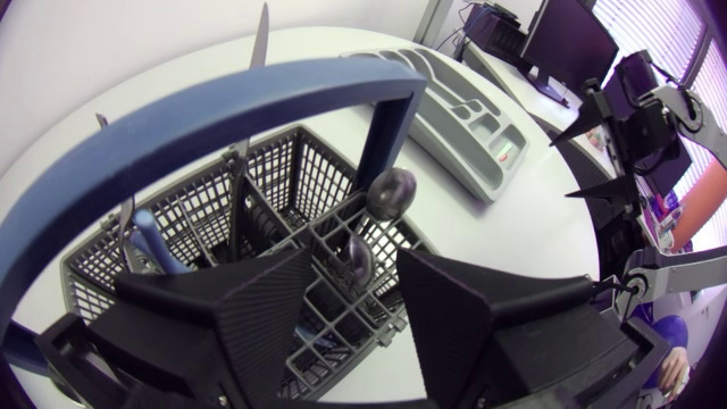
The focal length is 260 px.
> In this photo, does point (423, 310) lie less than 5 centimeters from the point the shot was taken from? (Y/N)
N
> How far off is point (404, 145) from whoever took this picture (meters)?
0.395 meters.
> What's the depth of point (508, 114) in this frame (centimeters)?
The depth is 60.8 centimeters.
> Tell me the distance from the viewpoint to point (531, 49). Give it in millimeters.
Looks like 784 millimeters.
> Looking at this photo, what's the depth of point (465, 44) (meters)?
1.072 meters from the camera.
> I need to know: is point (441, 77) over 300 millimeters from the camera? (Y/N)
Y
